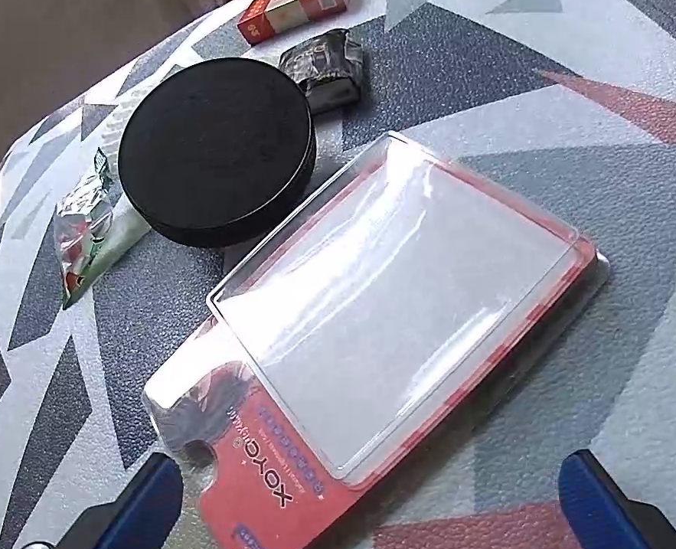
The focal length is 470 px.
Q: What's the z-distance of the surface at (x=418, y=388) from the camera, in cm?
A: 13.6 centimetres
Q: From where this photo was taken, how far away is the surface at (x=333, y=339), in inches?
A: 6.2 inches
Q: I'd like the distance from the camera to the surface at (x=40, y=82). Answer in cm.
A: 96.5 centimetres
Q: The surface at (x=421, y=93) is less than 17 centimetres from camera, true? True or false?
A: false
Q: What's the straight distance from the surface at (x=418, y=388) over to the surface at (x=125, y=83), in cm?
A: 49.0 centimetres
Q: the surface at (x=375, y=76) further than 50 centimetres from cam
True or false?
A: false
